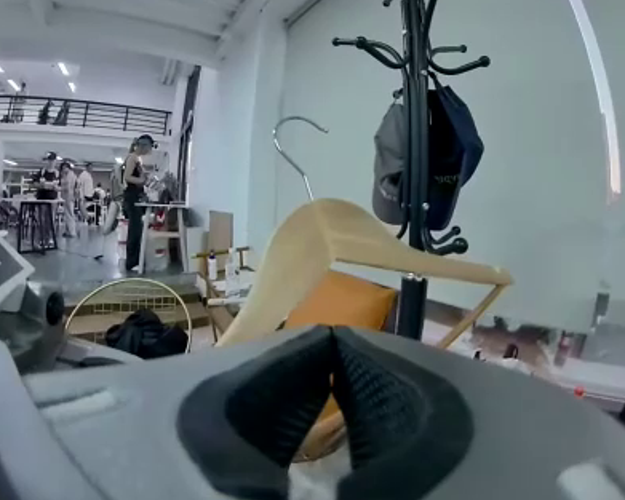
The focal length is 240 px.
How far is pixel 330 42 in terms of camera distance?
111.2 centimetres

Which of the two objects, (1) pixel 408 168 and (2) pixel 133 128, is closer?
(1) pixel 408 168

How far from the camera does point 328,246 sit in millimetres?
162

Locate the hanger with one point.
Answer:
[339, 235]

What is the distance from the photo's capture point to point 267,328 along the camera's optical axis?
0.142 metres

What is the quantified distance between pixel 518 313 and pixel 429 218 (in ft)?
1.817

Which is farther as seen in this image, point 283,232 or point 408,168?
point 408,168

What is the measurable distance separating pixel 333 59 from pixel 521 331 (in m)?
1.632

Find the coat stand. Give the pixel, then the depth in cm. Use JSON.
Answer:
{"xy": [414, 37], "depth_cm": 31.9}

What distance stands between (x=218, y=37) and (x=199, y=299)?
2.825 metres

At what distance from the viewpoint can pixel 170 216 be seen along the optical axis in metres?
2.699

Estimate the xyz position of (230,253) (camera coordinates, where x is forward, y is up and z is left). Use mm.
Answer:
(1099, -20, 373)

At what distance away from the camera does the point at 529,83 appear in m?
0.456

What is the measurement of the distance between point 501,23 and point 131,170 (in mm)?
3270

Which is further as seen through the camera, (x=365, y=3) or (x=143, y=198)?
(x=143, y=198)

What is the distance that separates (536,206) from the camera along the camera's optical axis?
0.532 meters

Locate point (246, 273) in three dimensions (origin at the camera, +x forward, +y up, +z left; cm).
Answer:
(127.0, -13.0, 34.2)

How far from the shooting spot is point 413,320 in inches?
16.62

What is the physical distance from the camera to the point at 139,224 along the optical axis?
2422 mm
